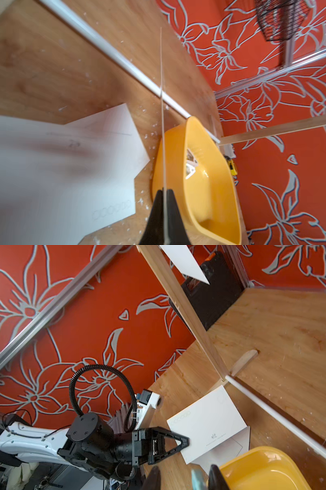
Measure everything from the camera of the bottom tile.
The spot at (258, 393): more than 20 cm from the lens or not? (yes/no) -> yes
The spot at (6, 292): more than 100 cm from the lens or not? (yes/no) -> no
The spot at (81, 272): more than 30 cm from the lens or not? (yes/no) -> yes
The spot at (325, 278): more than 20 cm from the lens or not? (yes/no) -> yes
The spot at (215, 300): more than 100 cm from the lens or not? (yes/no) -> no
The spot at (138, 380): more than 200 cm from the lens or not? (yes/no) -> no
